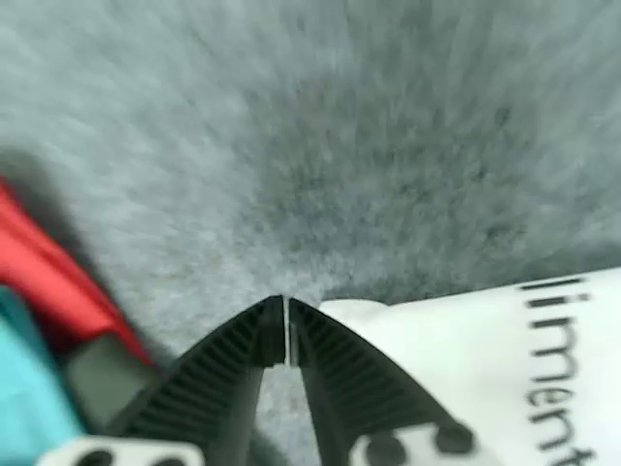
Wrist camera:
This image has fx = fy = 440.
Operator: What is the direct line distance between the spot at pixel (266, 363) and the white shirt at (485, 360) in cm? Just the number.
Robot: 7.7
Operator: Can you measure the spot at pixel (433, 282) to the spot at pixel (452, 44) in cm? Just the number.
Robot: 7.4
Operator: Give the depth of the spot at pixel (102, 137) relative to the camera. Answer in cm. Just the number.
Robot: 14.0
